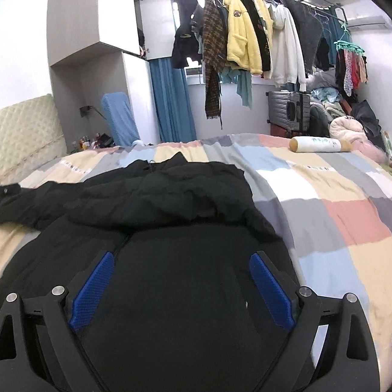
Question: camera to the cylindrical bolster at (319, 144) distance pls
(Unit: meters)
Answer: 0.711 meters or so.

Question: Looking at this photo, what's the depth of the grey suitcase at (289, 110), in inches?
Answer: I'd estimate 60.9 inches.

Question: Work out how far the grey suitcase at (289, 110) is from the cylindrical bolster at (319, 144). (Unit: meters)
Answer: 1.093 meters or so.

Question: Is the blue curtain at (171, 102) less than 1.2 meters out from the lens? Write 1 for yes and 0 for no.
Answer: 0

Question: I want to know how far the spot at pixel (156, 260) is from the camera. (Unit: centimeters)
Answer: The depth is 27.8 centimeters.

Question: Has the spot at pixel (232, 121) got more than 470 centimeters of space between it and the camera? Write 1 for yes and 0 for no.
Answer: 0

